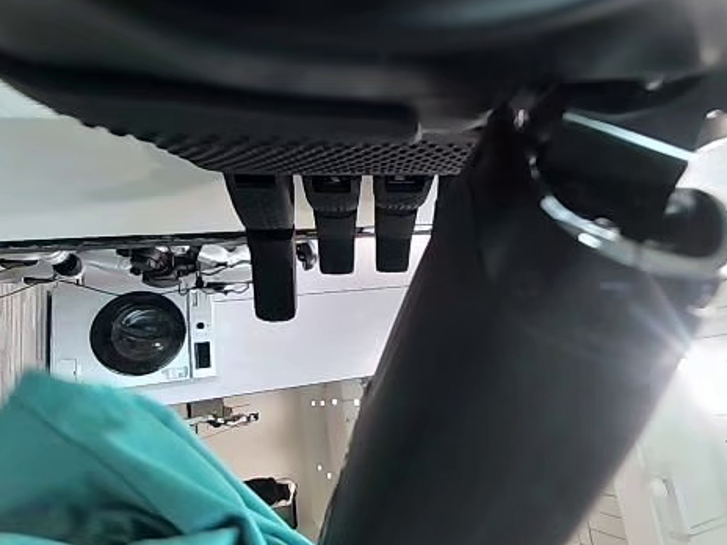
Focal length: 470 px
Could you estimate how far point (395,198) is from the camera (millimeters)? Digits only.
138

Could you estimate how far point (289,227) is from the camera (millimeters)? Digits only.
159

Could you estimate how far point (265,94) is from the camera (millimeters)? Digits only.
64

